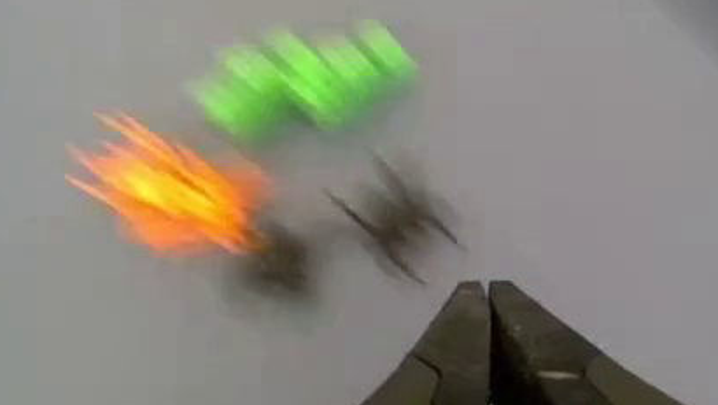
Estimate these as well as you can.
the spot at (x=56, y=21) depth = 183 mm
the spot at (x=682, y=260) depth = 155 mm
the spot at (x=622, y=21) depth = 175 mm
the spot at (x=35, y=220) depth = 168 mm
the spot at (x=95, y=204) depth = 169 mm
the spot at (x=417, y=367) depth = 70 mm
